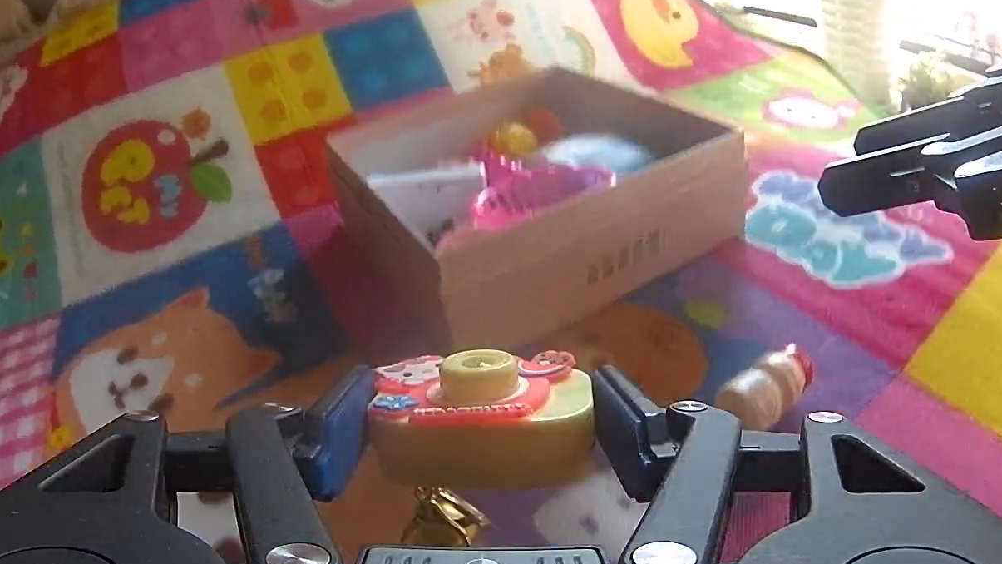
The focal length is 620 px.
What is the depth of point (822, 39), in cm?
164.8
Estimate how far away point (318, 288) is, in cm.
39.2
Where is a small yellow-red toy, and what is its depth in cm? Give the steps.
Location: (471, 419)
Opposite edges: (368, 419), (592, 419)
Size in the image = 592 − 368 = 224 px
Physical size ≈ 4.6 cm
Depth = focal length × physical size / size in the image = 620 × 4.6 / 224 = 12.7 cm
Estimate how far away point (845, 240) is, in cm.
33.8
